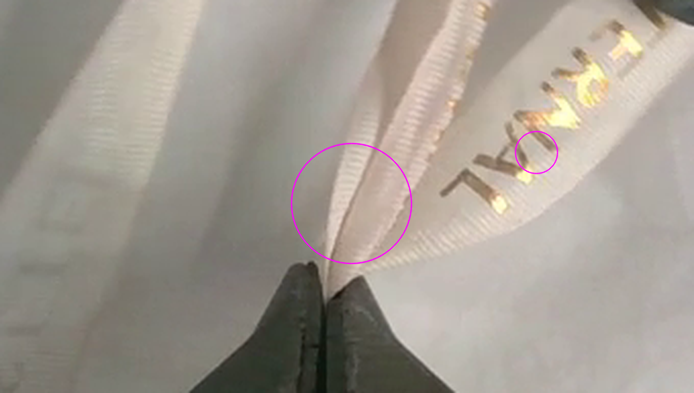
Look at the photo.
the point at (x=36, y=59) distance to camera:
15.9 cm
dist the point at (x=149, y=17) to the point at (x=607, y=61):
8.4 cm
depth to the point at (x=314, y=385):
9.9 cm
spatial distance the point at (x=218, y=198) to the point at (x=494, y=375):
7.0 cm
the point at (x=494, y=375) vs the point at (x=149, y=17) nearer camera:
the point at (x=149, y=17)
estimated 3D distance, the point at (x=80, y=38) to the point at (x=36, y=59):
0.9 cm
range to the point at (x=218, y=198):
17.3 cm
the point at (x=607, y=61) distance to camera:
16.0 cm
